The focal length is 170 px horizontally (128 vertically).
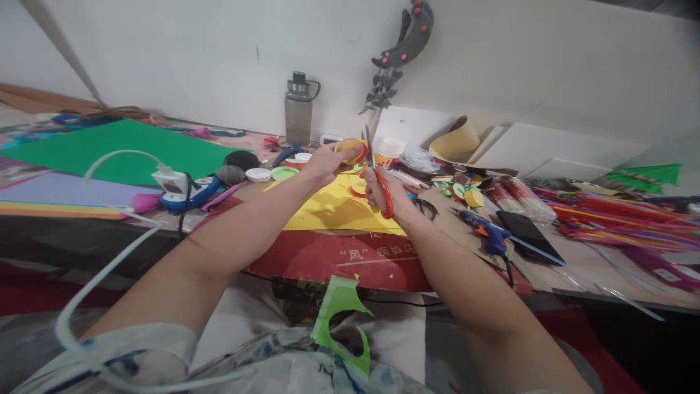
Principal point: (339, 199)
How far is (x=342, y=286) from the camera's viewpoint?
24.6 centimetres

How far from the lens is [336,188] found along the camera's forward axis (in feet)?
1.389

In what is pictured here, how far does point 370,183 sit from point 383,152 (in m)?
0.302

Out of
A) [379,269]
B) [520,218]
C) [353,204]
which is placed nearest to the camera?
[379,269]

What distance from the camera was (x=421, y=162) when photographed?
495 millimetres

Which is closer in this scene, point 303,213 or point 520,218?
point 303,213

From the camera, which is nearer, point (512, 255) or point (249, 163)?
point (512, 255)

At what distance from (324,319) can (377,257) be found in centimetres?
14.8

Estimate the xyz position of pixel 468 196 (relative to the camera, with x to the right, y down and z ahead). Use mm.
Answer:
(342, -9, 459)

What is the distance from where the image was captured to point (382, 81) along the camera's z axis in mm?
435

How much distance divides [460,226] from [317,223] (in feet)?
1.002

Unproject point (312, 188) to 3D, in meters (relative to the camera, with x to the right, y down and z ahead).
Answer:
(-0.045, -0.023, 0.285)

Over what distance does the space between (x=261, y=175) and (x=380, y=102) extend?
1.367 feet

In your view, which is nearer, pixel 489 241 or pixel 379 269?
pixel 379 269

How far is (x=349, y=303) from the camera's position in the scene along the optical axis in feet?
0.831

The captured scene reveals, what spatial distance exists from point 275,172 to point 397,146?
0.353 m

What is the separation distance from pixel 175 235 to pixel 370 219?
1.090 ft

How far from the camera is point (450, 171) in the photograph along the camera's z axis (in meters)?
0.550

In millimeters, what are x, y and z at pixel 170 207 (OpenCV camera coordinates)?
(-299, 20, 306)

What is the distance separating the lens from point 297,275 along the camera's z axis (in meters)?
0.248

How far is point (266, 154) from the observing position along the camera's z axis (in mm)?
537

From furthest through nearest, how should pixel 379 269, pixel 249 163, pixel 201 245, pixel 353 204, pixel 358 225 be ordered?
pixel 249 163 > pixel 353 204 > pixel 358 225 > pixel 379 269 > pixel 201 245

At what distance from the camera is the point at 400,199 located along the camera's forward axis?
10.55 inches
